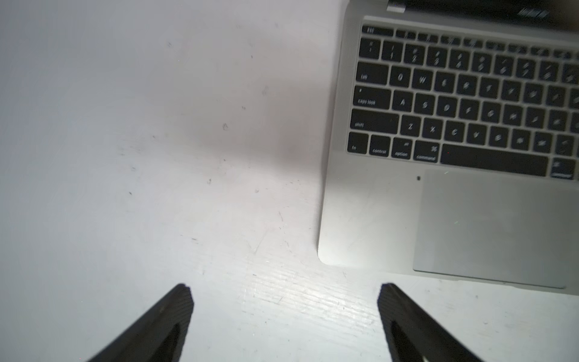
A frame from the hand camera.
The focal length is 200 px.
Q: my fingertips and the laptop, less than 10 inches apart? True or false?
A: True.
